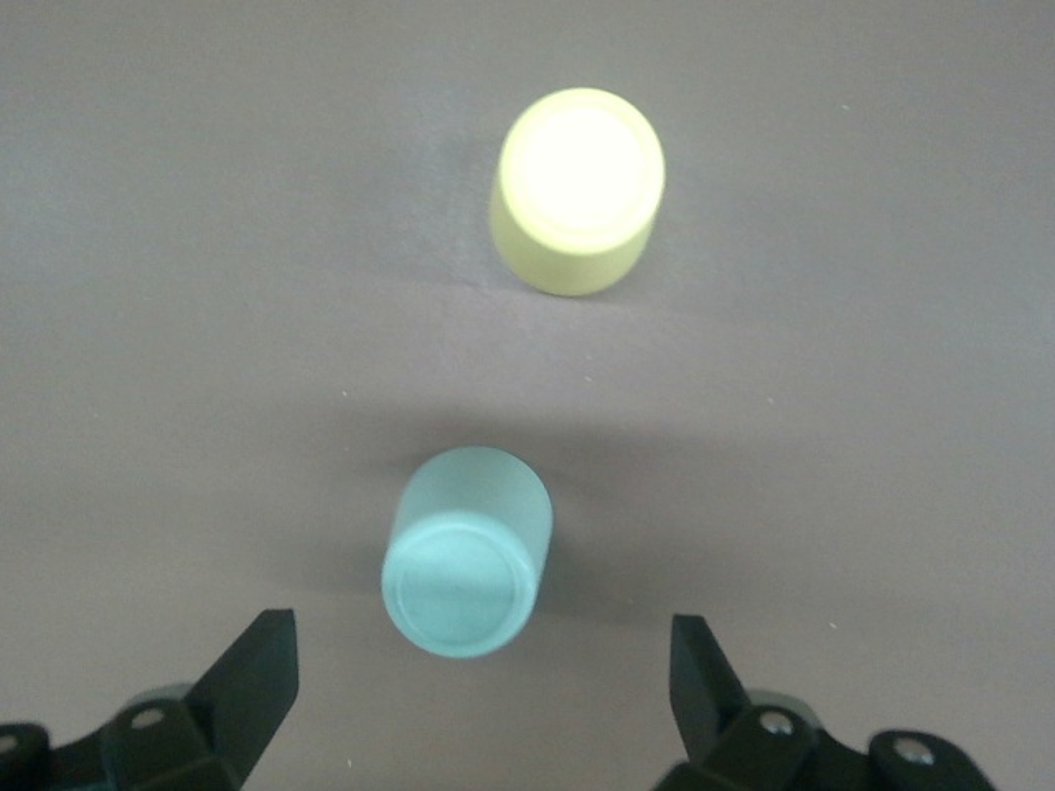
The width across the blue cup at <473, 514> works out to 5.7 cm.
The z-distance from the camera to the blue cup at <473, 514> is 23.2 cm.
